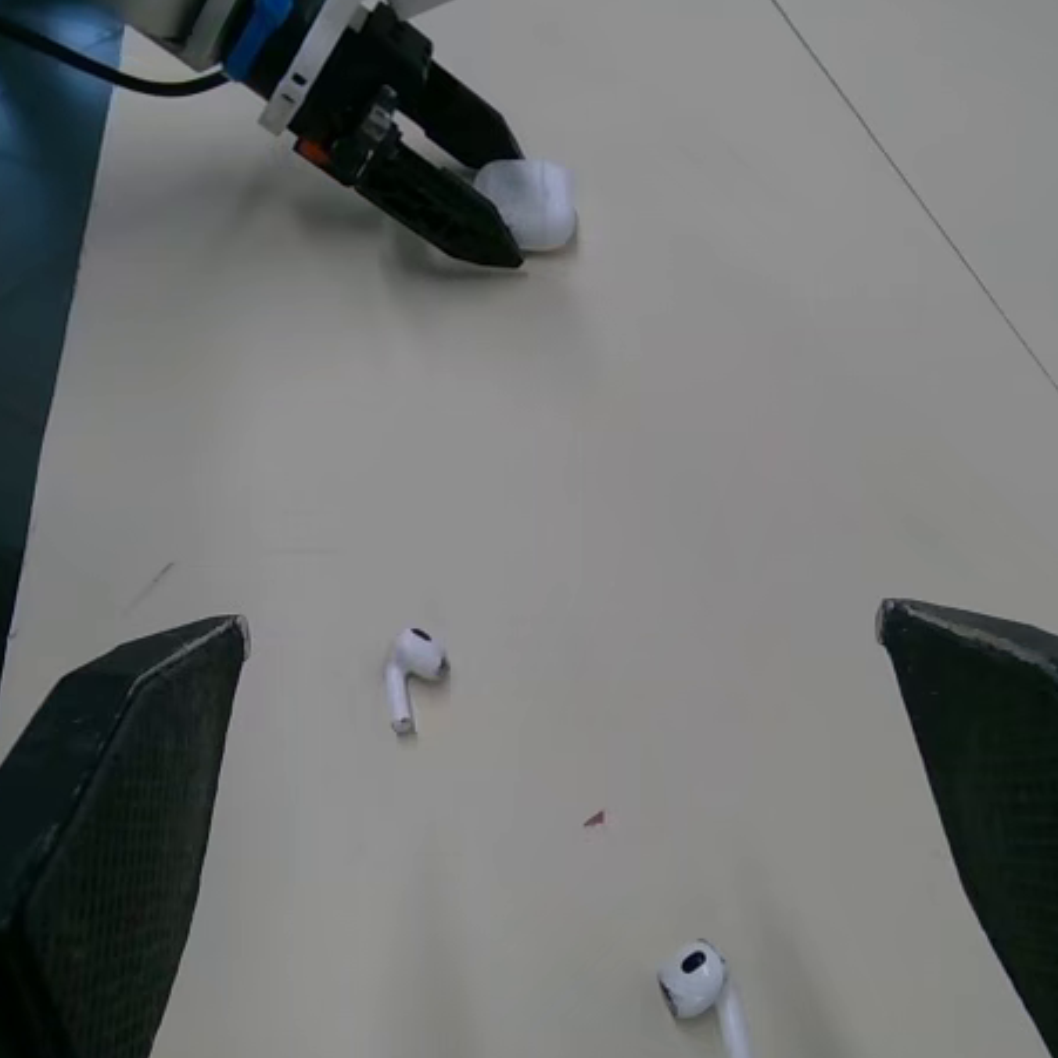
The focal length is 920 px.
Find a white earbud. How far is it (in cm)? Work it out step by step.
Location: (421, 655)
Edge pixels: (389, 712), (432, 639)
Apparent size = sqrt((432 - 389)^2 + (712 - 639)^2) = 85 px
Actual size ≈ 2.4 cm
Depth = focal length * actual size / apparent size = 920 * 2.4 / 85 = 26.0 cm
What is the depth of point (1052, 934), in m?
0.074
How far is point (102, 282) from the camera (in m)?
0.368
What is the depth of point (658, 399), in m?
0.340
